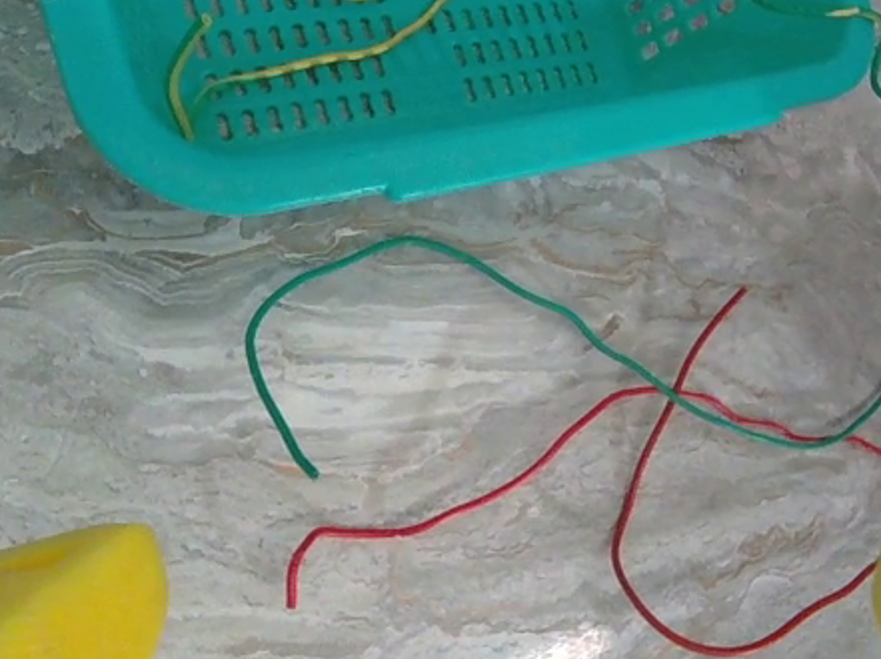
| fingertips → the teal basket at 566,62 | 0.28 m |
